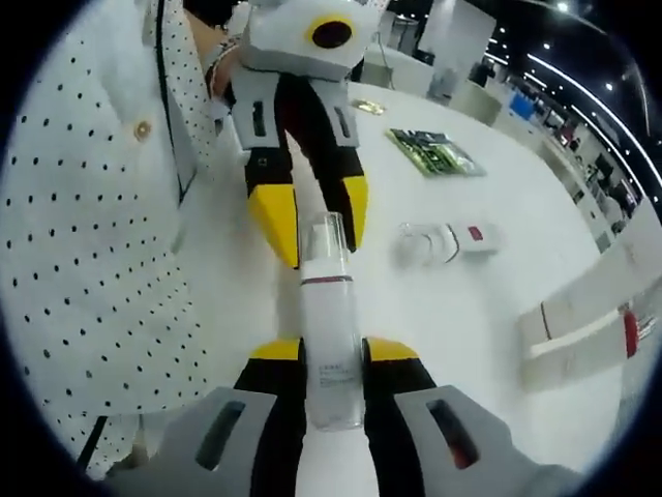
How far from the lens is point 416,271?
0.577 feet

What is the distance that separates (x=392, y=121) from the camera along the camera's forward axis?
34.0cm

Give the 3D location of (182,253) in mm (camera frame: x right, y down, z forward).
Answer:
(-127, 7, 150)

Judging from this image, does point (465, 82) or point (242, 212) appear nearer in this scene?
point (242, 212)

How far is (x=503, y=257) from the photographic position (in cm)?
20.5

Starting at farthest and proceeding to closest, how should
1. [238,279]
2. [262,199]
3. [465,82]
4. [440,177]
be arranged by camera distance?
[465,82]
[440,177]
[238,279]
[262,199]

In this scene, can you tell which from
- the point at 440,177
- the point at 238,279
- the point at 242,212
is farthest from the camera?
the point at 440,177

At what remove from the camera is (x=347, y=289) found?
12.0 cm

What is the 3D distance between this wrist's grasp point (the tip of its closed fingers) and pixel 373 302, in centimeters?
3.5

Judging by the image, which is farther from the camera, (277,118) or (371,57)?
(371,57)

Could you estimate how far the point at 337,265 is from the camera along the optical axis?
0.12 meters

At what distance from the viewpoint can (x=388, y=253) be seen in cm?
18.2

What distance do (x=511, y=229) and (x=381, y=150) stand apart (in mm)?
220

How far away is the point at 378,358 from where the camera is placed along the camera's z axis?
86mm

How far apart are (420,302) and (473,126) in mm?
596

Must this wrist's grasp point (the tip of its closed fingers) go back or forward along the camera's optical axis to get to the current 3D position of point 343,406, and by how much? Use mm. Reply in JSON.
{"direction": "back", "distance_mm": 38}

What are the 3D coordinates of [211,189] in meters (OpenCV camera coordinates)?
(-0.125, -0.055, 0.191)

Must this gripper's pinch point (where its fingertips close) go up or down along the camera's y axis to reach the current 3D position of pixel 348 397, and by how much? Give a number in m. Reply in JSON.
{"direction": "down", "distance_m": 0.022}

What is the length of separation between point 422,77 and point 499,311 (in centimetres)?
218.3

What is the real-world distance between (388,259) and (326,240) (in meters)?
0.07

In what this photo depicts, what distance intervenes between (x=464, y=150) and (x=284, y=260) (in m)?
0.40

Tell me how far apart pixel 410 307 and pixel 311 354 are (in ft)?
0.29

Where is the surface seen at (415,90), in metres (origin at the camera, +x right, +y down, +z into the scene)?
(0.766, -1.471, 1.612)

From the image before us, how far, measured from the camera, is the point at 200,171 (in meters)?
0.20

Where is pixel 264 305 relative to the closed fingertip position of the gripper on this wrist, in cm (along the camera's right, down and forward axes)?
(-6.0, -1.3, 1.4)

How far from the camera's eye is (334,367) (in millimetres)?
97

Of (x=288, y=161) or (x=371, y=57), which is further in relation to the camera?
(x=371, y=57)
